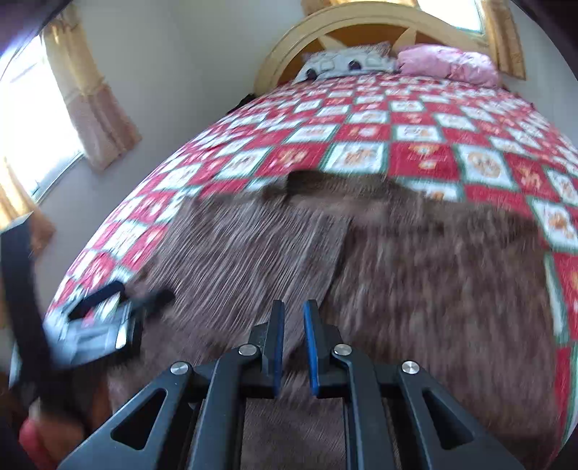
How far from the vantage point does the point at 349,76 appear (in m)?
0.87

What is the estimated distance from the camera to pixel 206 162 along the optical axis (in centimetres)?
44.2

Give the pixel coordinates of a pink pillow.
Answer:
[448, 61]

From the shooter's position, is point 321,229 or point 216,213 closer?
point 321,229

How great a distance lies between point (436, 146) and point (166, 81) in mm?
1855

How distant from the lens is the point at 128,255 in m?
0.30

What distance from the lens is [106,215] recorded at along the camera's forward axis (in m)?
1.01

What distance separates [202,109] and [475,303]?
81.03 inches

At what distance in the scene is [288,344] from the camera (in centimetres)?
12.9

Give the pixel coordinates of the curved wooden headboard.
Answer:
(365, 25)

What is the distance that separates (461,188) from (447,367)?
0.19 meters

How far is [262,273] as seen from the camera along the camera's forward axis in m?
0.17

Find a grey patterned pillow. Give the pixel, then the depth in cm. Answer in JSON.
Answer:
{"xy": [346, 61], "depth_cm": 87.2}

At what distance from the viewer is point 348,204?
210 mm

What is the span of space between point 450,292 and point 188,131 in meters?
1.87

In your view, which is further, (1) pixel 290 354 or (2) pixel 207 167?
(2) pixel 207 167

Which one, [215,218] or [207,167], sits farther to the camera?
[207,167]

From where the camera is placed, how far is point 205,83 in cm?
146.4

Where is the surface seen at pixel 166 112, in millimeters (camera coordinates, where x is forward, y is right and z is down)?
(1232, -929, -1012)

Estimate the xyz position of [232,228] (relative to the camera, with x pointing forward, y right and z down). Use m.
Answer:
(0.226, -0.061, -0.021)

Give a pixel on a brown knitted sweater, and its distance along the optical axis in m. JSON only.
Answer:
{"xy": [415, 282], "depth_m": 0.128}
